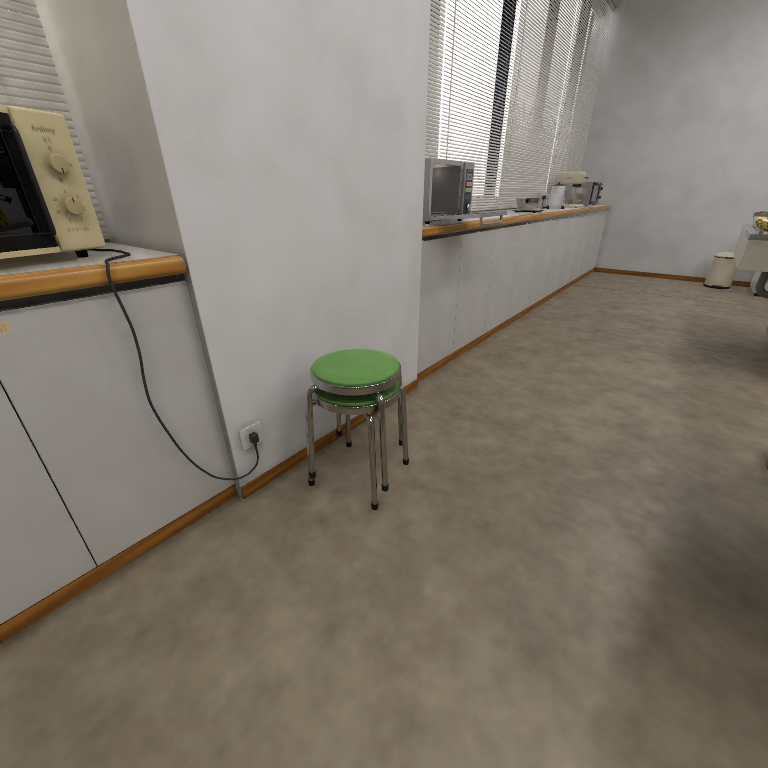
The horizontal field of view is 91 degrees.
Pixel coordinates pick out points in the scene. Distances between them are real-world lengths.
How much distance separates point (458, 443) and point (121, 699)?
1333 millimetres

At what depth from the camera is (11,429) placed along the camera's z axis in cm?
84.4

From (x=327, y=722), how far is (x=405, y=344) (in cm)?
151.4

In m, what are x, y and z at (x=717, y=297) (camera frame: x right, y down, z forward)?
(3.574, -0.927, 4.005)

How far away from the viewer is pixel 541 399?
2047 millimetres

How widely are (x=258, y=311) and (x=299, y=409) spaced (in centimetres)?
44.0

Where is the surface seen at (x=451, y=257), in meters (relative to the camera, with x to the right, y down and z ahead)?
(0.388, -0.728, 2.150)

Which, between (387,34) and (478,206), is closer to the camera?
(387,34)

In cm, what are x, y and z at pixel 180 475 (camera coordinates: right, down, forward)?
(-65.4, 29.4, 120.1)

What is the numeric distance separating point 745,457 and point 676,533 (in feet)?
2.273

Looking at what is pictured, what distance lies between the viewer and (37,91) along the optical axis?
102.8cm

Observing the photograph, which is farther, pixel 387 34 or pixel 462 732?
pixel 387 34

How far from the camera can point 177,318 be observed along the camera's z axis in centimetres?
105.9

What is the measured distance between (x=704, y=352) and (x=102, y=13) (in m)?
3.456

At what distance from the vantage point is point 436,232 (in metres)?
1.906

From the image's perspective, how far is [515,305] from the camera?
321.1 centimetres

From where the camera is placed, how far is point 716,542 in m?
1.204

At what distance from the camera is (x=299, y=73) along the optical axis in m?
1.108

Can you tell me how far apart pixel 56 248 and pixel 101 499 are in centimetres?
66.0

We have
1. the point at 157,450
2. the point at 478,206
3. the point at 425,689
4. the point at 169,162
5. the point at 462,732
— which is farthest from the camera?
the point at 478,206

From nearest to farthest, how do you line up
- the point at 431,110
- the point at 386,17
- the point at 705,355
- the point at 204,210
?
the point at 204,210, the point at 386,17, the point at 431,110, the point at 705,355

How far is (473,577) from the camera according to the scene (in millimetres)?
1100

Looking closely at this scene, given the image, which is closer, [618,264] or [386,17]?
[386,17]
